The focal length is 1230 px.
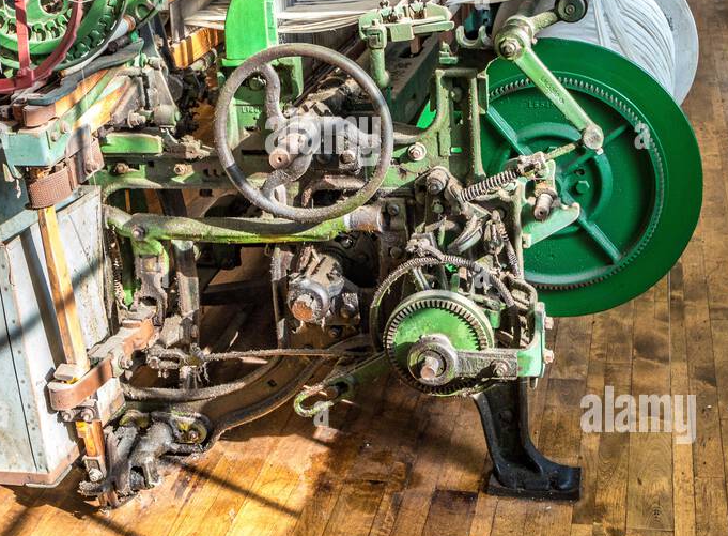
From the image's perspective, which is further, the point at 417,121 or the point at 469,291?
the point at 417,121

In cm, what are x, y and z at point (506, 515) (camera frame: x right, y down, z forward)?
(36, 62, 316)

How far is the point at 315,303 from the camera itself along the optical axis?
3.09 meters

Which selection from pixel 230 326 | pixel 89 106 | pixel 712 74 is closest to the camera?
pixel 89 106

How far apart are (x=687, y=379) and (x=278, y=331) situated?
1295mm

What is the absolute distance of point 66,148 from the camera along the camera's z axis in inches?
112

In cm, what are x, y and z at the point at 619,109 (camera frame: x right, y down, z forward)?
(71, -44, 340)

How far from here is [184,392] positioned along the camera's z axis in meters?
3.29

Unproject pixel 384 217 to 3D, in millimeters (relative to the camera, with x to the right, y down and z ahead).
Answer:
(51, -128, 3109)

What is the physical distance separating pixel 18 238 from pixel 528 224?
1268 mm

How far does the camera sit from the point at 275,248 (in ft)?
10.8

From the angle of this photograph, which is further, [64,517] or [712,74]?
[712,74]

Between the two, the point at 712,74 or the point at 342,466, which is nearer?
the point at 342,466

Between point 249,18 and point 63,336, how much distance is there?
971mm

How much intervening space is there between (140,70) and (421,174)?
0.77 m

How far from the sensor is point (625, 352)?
397cm

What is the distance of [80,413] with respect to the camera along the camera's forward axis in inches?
122

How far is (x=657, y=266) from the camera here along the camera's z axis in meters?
3.55

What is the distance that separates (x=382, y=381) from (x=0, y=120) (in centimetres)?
143

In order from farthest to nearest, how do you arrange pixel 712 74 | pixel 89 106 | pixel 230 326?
pixel 712 74 → pixel 230 326 → pixel 89 106

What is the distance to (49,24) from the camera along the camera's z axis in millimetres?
2891

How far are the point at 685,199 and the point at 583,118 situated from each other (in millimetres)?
512

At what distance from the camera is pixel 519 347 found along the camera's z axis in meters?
3.00
